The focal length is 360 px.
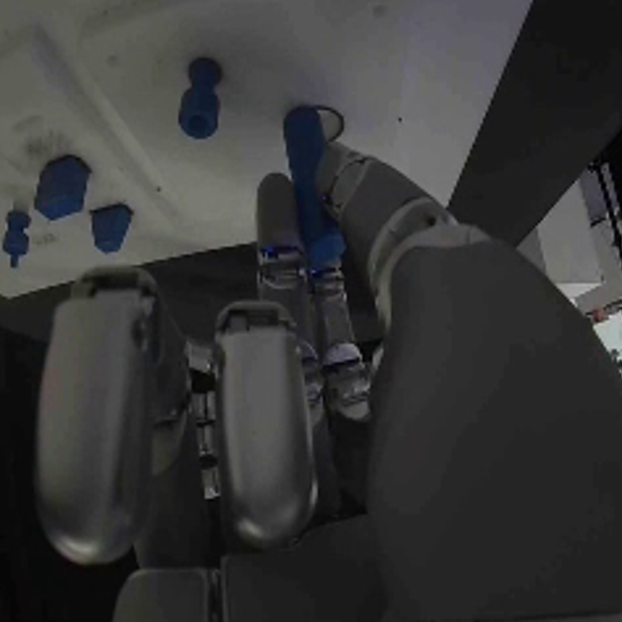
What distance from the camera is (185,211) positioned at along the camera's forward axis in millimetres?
202

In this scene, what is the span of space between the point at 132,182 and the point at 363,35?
0.13m

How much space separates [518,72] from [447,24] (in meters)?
0.05

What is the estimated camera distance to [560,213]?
1.41 metres

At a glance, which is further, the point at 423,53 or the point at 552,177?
the point at 552,177

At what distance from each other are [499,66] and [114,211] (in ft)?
0.64

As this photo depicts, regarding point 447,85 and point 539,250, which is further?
point 539,250

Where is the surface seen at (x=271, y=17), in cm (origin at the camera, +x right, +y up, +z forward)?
(-1.6, 7.5, 10.0)

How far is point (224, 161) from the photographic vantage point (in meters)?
0.17

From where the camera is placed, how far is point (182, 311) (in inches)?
14.45

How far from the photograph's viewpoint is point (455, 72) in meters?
0.13

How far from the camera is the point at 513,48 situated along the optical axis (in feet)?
0.37

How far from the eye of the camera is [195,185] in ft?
0.59

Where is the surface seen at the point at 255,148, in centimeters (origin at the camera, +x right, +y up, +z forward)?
(-2.7, 6.0, 15.9)

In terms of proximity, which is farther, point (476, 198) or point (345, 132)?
point (476, 198)

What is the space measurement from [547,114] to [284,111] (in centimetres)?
13.6

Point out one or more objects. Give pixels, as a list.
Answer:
- long blue peg [305,177]

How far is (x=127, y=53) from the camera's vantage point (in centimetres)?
10.5
